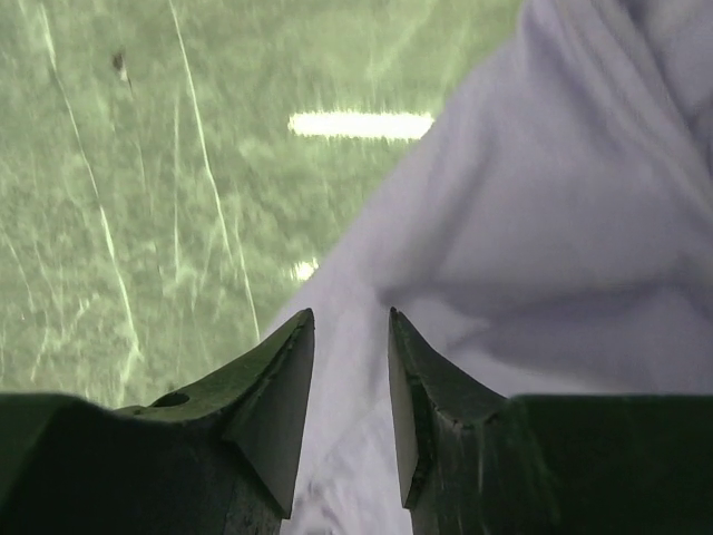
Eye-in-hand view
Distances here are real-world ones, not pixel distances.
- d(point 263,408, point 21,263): 34cm
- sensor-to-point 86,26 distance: 22cm
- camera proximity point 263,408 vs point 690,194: point 263,408
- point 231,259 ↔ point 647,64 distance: 19cm
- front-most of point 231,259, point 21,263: point 231,259
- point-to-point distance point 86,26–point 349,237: 18cm
